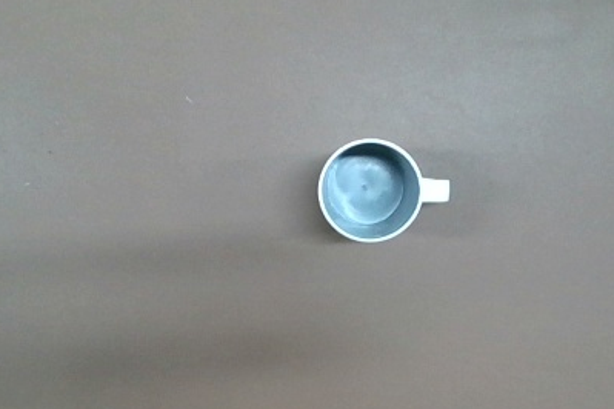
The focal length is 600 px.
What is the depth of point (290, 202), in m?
0.569
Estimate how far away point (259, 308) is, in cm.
58.9
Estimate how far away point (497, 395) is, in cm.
60.7
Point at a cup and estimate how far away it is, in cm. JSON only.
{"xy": [373, 191], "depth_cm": 55.4}
